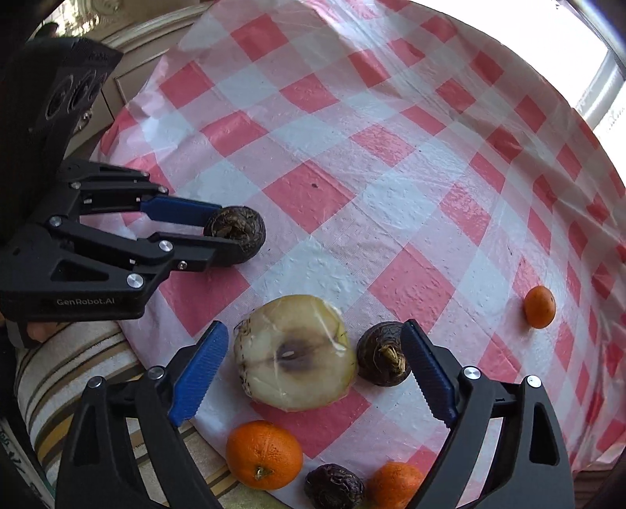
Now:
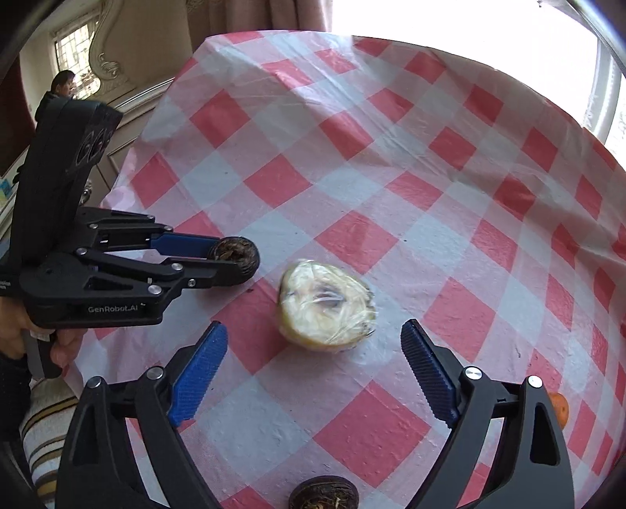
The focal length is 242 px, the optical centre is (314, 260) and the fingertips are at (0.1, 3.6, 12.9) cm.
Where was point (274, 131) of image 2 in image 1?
[308, 54]
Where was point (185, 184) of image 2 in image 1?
[221, 89]
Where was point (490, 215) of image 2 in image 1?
[483, 152]
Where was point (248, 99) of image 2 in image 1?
[288, 25]
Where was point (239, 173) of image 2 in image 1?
[274, 84]
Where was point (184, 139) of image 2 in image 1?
[223, 50]
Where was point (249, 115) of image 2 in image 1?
[288, 38]
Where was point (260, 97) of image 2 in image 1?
[300, 25]
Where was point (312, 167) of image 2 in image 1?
[339, 88]
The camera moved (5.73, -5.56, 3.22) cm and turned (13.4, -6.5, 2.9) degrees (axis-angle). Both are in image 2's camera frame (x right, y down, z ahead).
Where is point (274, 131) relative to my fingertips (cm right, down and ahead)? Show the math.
In image 1: (308, 54)
Lens distortion: large, but it has little effect on this depth
Corrected for the turn = (308, 54) rotated by (-13.4, 6.5, -2.9) degrees = (327, 136)
Shift in x = 327 - 274 = 53 px
Pixels from centre = 327 - 314 = 13 px
Depth = (focal length * move right - pixels from centre * move ahead) / shift = (242 * 5.73 - 13 * 3.22) / 53 = (1386.66 - 41.86) / 53 = 1344.8 / 53 = 25.4 cm
Right of the camera: about -4.8 cm
Down from the camera: about -15.2 cm
From the fingertips = (right, down, depth) - fingertips = (-4.8, -15.2, 25.4) - (0.1, 3.6, 12.9) = (-4.9, -18.8, 12.5) cm
If I closed now, would that point be between the fingertips? no
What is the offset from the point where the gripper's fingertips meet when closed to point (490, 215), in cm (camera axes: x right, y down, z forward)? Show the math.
In image 1: (483, 152)
Lens distortion: too large to triangulate
Depth by eye: about 23.5 cm
Right of the camera: about 21.5 cm
Down from the camera: about -5.4 cm
From the fingertips = (right, down, depth) - fingertips = (21.5, -5.4, 23.5) - (0.1, 3.6, 12.9) = (21.4, -9.0, 10.6) cm
If I closed now, would that point be between the fingertips? no
